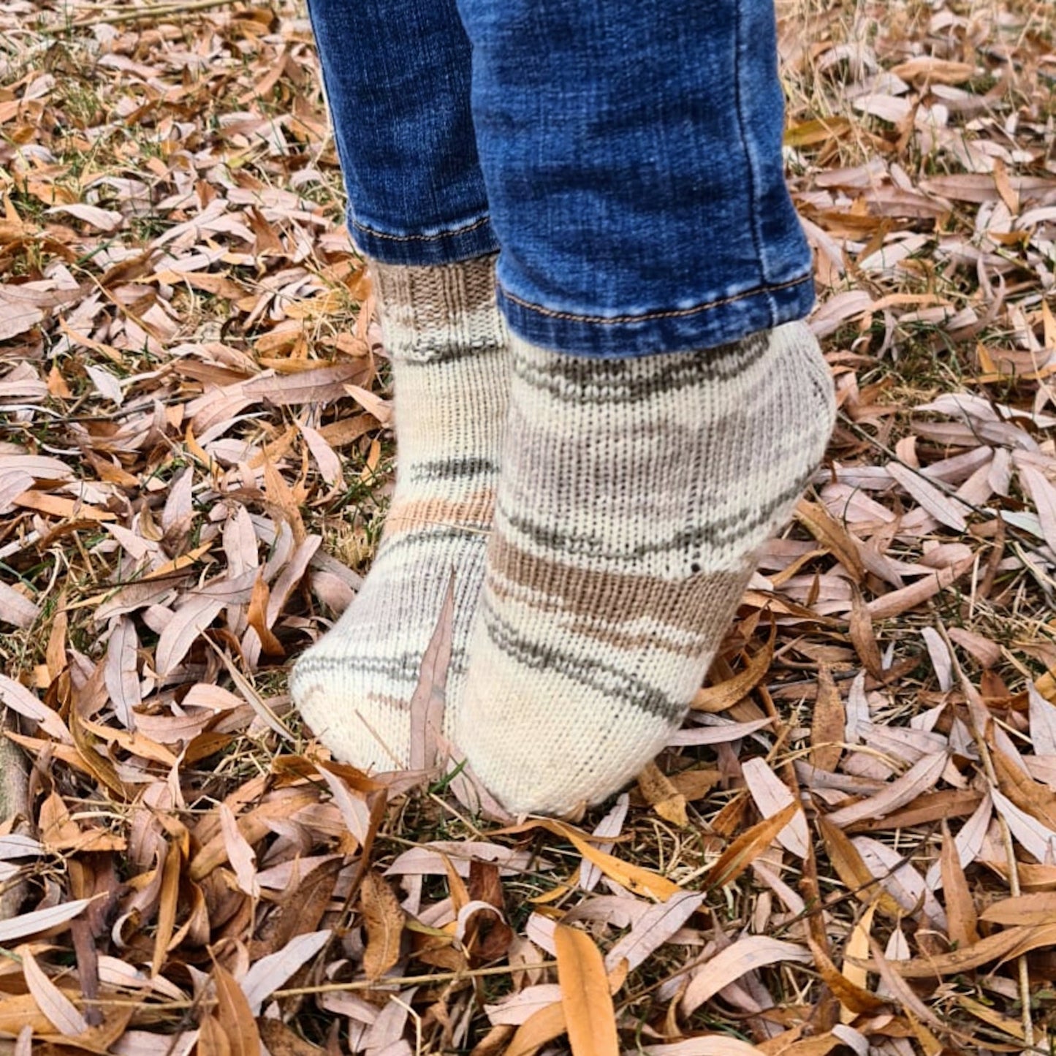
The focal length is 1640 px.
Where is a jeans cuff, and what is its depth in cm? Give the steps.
Location: (659, 323)
Edges: (517, 332), (811, 308)
Apparent size = √((811 − 517)² + (332 − 308)²) = 295 px
Actual size ≈ 9.6 cm
Distance = focal length × actual size ÷ apparent size = 1640 × 9.6 ÷ 295 = 53.4 cm
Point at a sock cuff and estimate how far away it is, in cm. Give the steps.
Location: (437, 308)
Edges: (378, 308), (494, 308)
Apparent size = 494 − 378 = 116 px
Actual size ≈ 5.0 cm
Distance = focal length × actual size ÷ apparent size = 1640 × 5.0 ÷ 116 = 70.7 cm
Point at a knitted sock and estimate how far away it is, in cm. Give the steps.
Location: (420, 510)
Edges: (361, 768), (471, 261)
Apparent size = √((471 − 361)² + (768 − 261)²) = 519 px
Actual size ≈ 22.9 cm
Distance = focal length × actual size ÷ apparent size = 1640 × 22.9 ÷ 519 = 72.4 cm
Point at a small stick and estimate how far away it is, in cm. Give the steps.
Location: (1003, 823)
Edges: (939, 620), (1031, 1048)
Apparent size = √((1031 − 939)² + (1048 − 620)²) = 438 px
Actual size ≈ 17.3 cm
Distance = focal length × actual size ÷ apparent size = 1640 × 17.3 ÷ 438 = 64.8 cm
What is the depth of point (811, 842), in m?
0.653
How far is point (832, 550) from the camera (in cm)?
77.2
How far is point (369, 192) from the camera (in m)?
0.676
